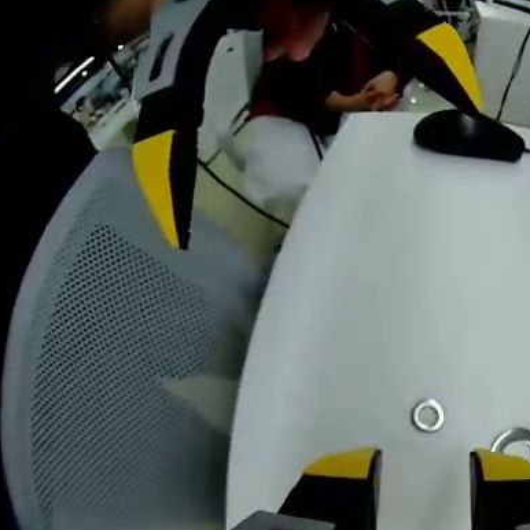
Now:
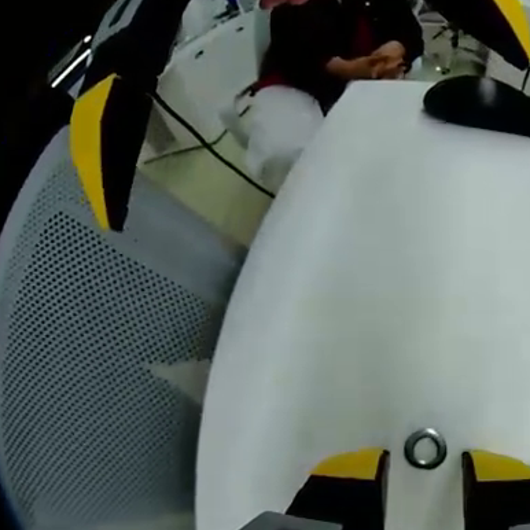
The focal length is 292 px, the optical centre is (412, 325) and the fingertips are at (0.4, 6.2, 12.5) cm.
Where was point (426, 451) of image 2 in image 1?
[428, 417]
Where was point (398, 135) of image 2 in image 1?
[393, 165]
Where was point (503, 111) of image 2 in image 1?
[481, 141]
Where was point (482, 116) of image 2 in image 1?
[464, 145]
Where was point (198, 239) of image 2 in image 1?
[229, 254]
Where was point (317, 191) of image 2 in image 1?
[327, 218]
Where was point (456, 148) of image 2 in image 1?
[443, 175]
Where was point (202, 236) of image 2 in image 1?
[233, 252]
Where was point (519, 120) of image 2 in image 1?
[496, 147]
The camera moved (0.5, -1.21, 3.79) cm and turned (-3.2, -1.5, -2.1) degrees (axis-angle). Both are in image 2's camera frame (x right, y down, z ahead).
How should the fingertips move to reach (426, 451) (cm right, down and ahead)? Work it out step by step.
Same point in image 1: (428, 417)
Lens distortion: too large to triangulate
Depth ≈ 12.2 cm
Right of the camera ≈ 0.6 cm
Down from the camera ≈ 5.6 cm
Offset = (right, down, depth) - fingertips = (0.6, 5.6, 12.2) - (0.4, 6.2, 12.5) = (0.2, -0.6, -0.3) cm
If I closed now, would that point be between the fingertips? yes
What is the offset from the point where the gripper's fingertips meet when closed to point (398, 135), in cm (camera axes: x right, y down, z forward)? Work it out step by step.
Same point in image 1: (393, 165)
Lens distortion: too large to triangulate
Depth ≈ 18.9 cm
Right of the camera ≈ -1.0 cm
Down from the camera ≈ -14.6 cm
Offset = (right, down, depth) - fingertips = (-1.0, -14.6, 18.9) - (0.4, 6.2, 12.5) = (-1.4, -20.8, 6.4) cm
If I closed now, would that point be between the fingertips? no
